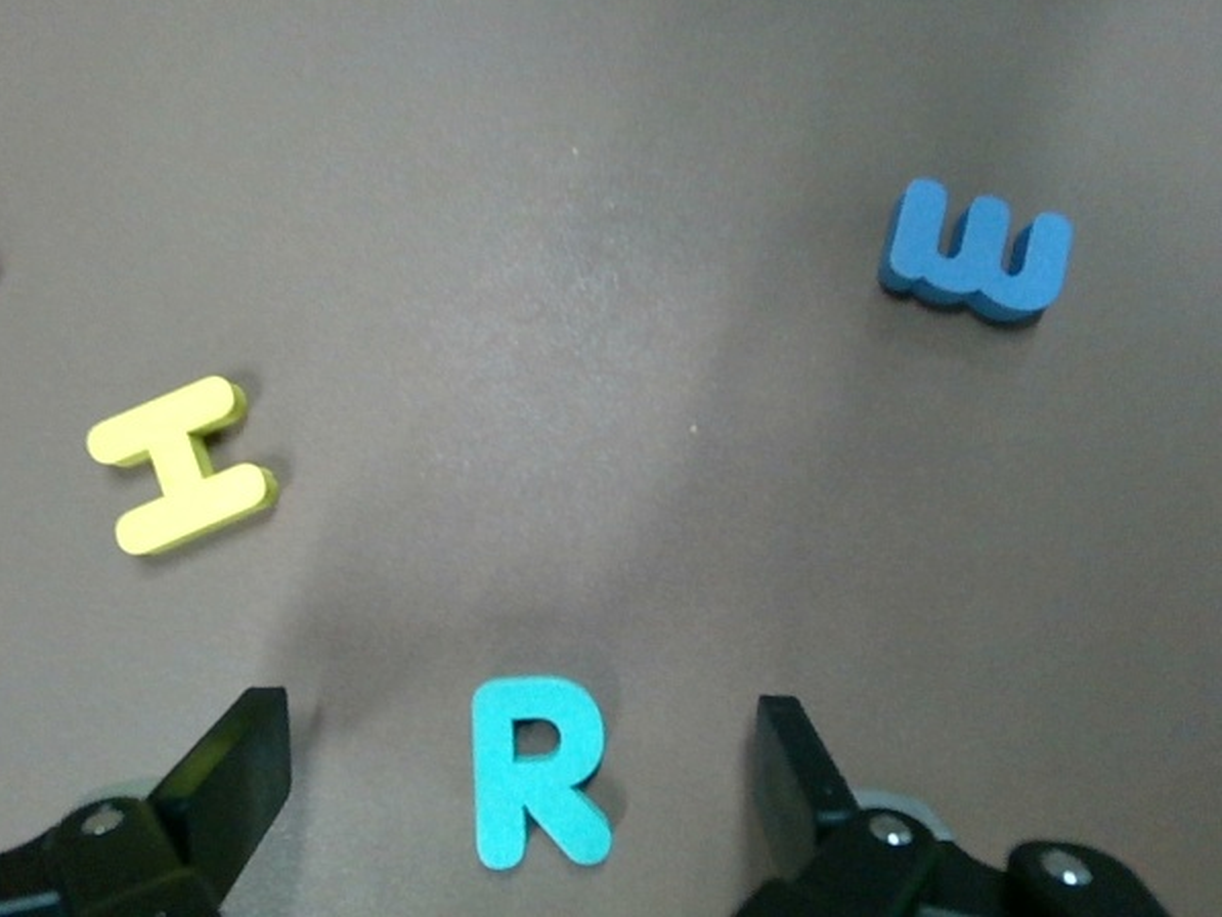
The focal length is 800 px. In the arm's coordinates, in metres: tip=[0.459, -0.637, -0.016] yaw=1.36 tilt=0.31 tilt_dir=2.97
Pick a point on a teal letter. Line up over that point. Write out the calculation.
Teal letter: pixel (514, 784)
Spot straight below the gripper: (523, 734)
Gap right in the picture ≈ 0.000 m
Gap up in the picture ≈ -0.007 m
Picture right, in the arm's axes = (cos(yaw), sin(yaw)) = (cos(1.36), sin(1.36)) = (0.209, 0.978)
Picture up, in the arm's axes = (-sin(yaw), cos(yaw)) = (-0.978, 0.209)
Move = gap right × picture right + gap up × picture up = 0.000 × (0.209, 0.978) + (-0.007) × (-0.978, 0.209) = (0.007, -0.001) m
Target = tip + move = (0.459, -0.637) + (0.007, -0.001) = (0.466, -0.638) m
Distance to move = √(0.007² + (-0.001)²) = 0.007 m
Lined up before moving (within 0.02 m)? 0.007 < 0.02, so yes
